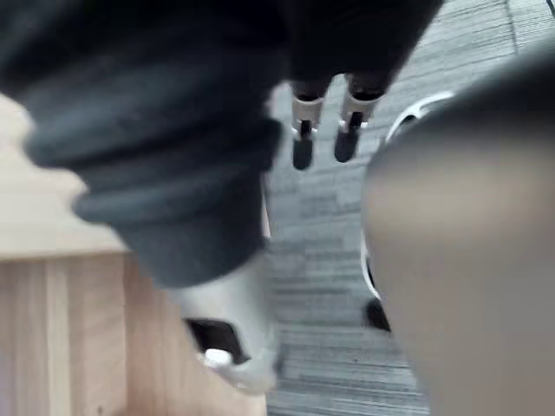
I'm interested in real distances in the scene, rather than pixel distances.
(1) Please give distance of the spot at x=519, y=380 from the spot at x=273, y=276.
Solution: approximately 0.561 m
(2) Camera distance of the spot at x=519, y=380?
Solution: approximately 0.092 m
(3) How far does the spot at x=341, y=147 sit from the spot at x=136, y=244?
Solution: approximately 0.154 m
(4) Which object has the greater depth, the spot at x=402, y=222 or the spot at x=341, y=147?
Solution: the spot at x=341, y=147
